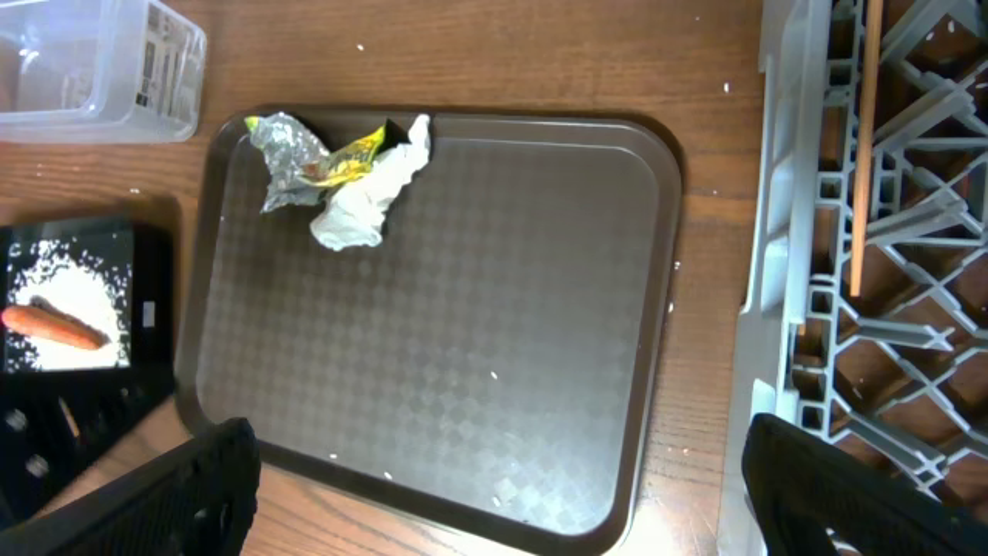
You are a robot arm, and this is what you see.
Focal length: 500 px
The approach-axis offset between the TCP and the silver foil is 35.8 cm.
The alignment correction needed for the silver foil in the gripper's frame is 17.6 cm to the left and 0.2 cm up.
